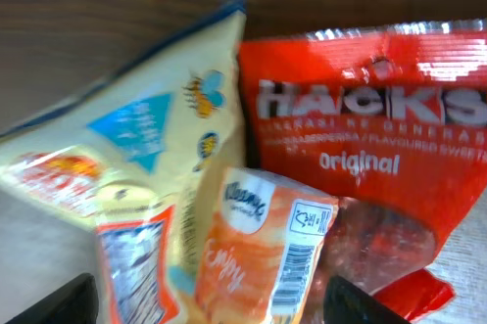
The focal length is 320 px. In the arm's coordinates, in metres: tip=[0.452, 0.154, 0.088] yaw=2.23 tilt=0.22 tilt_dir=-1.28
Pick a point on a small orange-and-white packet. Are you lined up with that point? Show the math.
Small orange-and-white packet: at (275, 214)
Going straight down, the gripper lands at: (230, 223)
Gap right in the picture ≈ 0.019 m
Gap up in the picture ≈ 0.008 m
Picture right, in the arm's axes = (cos(yaw), sin(yaw)) = (cos(2.23), sin(2.23)) = (-0.612, 0.790)
Picture up, in the arm's axes = (-sin(yaw), cos(yaw)) = (-0.790, -0.612)
Move = gap right × picture right + gap up × picture up = 0.019 × (-0.612, 0.790) + 0.008 × (-0.790, -0.612) = (-0.018, 0.010) m
Goal = tip + move = (0.452, 0.154) + (-0.018, 0.010) = (0.434, 0.164) m
Distance to move = √((-0.018)² + 0.010²) = 0.021 m
Lined up (within 0.02 m)? 0.021 ≥ 0.02, so no
